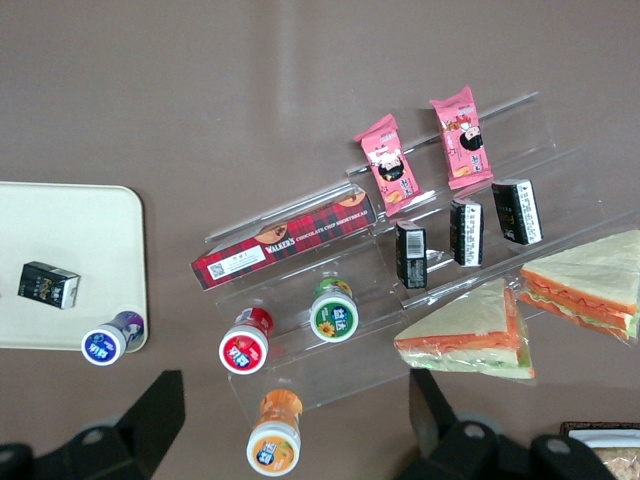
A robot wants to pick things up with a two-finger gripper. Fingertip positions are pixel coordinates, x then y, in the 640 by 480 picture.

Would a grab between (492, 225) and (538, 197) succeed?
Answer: Yes

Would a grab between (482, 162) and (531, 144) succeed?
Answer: No

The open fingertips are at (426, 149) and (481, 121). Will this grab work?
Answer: Yes

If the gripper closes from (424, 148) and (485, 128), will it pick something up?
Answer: Yes

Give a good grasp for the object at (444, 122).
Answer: [[425, 153], [486, 132]]

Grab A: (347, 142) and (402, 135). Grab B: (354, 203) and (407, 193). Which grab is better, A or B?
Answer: A

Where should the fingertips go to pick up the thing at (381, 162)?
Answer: [[355, 159], [417, 175]]

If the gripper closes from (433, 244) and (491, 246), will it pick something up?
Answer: Yes

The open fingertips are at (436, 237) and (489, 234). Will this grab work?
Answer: Yes

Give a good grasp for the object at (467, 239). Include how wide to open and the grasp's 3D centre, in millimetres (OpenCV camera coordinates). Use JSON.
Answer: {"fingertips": [[441, 233], [484, 235]], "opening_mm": 53, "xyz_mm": [170, -7, 474]}

